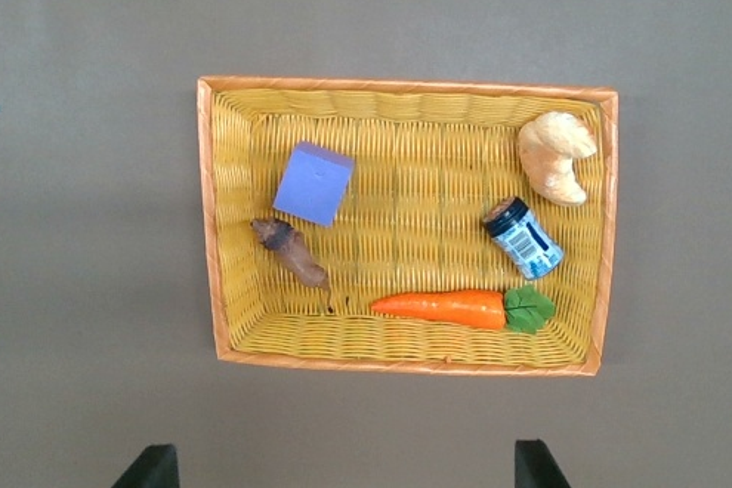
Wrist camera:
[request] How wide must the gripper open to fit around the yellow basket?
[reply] 28.1 cm
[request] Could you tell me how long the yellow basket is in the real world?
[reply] 39.5 cm
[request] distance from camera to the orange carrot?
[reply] 60.3 cm
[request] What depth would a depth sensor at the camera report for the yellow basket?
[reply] 59.0 cm
